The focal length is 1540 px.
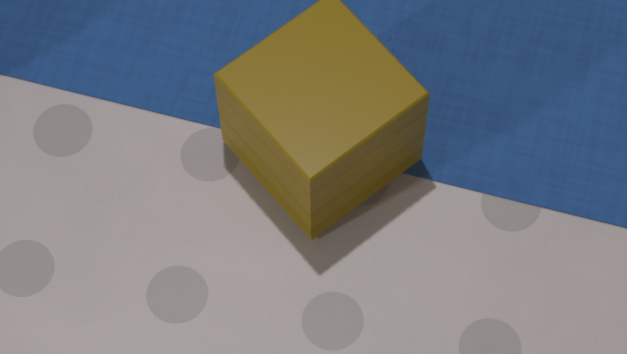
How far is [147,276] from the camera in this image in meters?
0.43

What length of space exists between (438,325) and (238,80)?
8.7 centimetres

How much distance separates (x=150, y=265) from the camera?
432 millimetres

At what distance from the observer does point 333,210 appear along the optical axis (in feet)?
1.40

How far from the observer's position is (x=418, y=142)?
1.413 ft

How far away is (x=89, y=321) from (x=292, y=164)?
0.246ft

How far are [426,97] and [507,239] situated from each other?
0.05 metres

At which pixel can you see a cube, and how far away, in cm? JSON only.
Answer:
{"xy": [322, 114], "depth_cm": 40.4}

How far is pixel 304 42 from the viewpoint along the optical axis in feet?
1.36

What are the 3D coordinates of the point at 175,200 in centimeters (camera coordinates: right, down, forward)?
(-3.9, 0.7, 44.0)

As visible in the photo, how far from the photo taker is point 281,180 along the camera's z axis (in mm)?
420

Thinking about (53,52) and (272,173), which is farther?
(53,52)

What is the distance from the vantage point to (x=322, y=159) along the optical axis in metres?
0.40

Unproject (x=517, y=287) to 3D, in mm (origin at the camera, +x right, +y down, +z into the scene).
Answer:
(57, 31, 428)

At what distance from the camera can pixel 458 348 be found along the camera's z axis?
0.42m

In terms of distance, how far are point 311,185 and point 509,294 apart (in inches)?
2.70
